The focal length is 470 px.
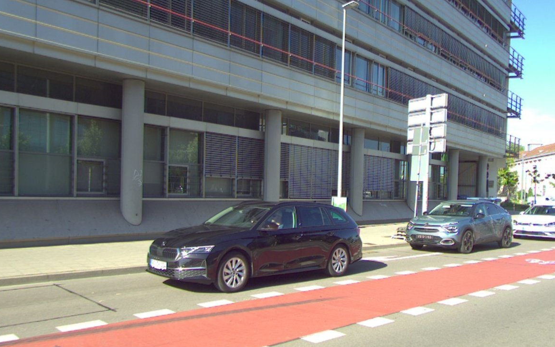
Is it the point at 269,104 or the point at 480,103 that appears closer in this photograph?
the point at 269,104

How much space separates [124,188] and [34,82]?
3422mm

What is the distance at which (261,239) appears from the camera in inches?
313

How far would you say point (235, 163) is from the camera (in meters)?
17.0

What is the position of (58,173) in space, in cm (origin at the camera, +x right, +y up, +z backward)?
(-579, -1, -1224)

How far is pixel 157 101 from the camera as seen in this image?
14.6 metres

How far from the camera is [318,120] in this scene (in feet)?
68.5

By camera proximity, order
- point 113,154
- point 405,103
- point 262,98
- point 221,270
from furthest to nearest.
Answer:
point 405,103 > point 262,98 > point 113,154 > point 221,270

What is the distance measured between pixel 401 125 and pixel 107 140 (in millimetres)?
15194

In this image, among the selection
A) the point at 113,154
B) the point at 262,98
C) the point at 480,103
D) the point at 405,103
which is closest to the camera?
the point at 113,154

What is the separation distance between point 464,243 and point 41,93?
12.1 meters

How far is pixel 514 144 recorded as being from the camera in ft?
136

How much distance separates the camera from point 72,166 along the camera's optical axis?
12.4m

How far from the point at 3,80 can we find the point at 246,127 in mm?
8145

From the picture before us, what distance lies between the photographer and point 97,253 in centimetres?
1016

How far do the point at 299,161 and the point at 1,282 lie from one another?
13.5 meters

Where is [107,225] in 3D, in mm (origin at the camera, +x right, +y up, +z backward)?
(-4523, -1332, -12309)

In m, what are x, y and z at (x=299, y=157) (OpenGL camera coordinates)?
(0.89, 0.64, -19.62)

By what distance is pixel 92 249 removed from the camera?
10549mm

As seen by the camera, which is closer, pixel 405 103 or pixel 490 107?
pixel 405 103

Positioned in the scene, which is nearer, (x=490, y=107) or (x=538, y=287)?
(x=538, y=287)

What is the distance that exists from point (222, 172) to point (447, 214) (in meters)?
7.35

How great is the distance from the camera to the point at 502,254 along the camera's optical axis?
13.3 meters
